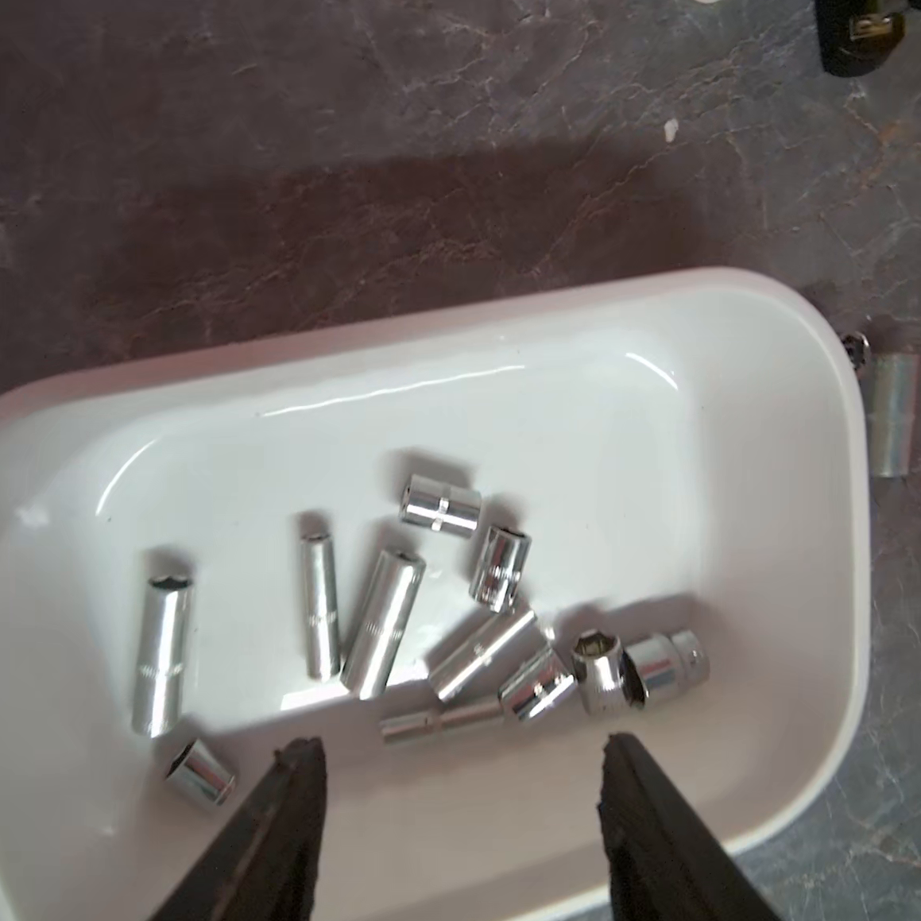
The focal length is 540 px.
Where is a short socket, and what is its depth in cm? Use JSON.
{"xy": [501, 557], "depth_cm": 19.2}
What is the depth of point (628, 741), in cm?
9.1
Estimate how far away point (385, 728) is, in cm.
20.0
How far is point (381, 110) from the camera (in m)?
0.176
